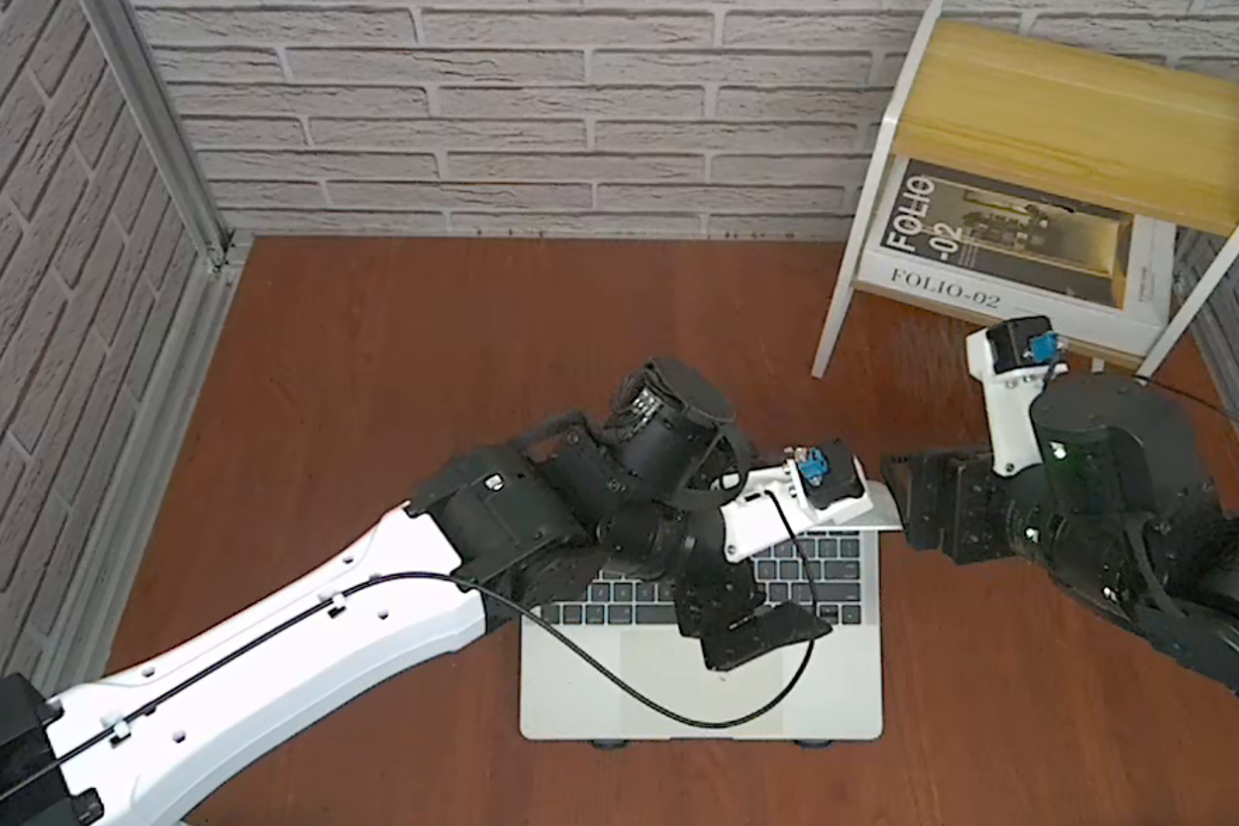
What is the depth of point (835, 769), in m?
0.853
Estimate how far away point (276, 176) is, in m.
1.191
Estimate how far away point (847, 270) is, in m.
0.965
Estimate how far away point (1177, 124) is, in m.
0.870
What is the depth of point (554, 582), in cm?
50.4
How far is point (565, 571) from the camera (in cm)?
50.3
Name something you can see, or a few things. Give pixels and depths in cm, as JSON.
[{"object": "Folio 02 book", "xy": [954, 233], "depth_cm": 96.2}]
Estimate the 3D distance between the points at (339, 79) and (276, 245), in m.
0.247
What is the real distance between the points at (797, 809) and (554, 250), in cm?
67.2
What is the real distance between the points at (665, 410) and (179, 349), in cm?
86.6
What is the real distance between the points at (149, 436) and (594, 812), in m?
0.636
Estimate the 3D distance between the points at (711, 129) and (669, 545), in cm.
66.6
